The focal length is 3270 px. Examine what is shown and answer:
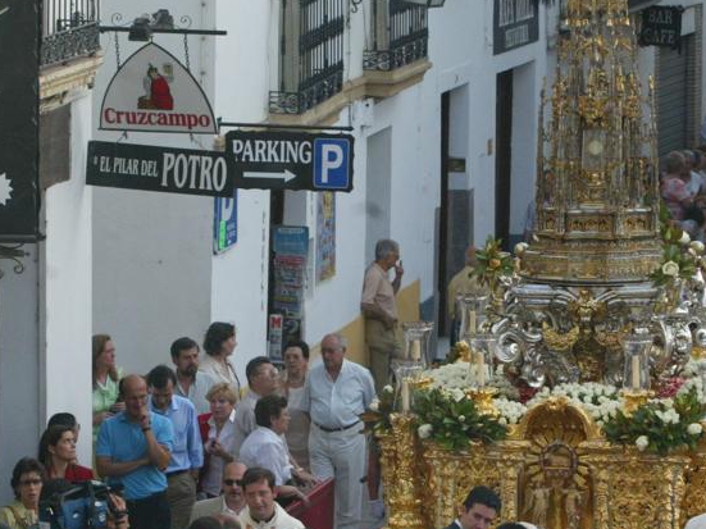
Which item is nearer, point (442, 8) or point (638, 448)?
point (638, 448)

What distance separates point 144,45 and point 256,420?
3.28 metres

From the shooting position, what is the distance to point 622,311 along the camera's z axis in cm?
1653

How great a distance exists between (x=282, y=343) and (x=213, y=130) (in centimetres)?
376

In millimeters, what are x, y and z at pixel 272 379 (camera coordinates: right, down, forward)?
(-457, 653, 18531)

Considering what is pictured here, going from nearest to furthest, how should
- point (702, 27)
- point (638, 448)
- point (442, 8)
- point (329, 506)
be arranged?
1. point (638, 448)
2. point (329, 506)
3. point (442, 8)
4. point (702, 27)

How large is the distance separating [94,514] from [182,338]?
396 centimetres

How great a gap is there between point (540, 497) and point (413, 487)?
2.10ft

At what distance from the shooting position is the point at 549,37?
33.1 metres

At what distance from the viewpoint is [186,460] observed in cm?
1785

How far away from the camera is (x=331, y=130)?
20.0 m

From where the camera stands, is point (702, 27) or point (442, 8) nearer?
point (442, 8)

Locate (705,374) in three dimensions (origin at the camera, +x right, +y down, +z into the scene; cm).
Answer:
(169, 53, 1563)

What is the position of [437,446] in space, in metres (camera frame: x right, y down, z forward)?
(0.40, 0.86, 15.53)

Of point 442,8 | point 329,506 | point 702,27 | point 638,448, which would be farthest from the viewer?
point 702,27

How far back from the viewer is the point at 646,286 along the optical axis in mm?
16637

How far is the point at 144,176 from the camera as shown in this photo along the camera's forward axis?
18298 millimetres

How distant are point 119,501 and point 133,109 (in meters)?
4.44

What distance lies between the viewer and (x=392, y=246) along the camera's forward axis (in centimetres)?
2381

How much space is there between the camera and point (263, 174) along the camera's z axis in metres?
19.2

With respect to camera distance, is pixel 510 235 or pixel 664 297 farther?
pixel 510 235

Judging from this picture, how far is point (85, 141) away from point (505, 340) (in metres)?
3.52

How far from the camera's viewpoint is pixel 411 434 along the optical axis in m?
15.6
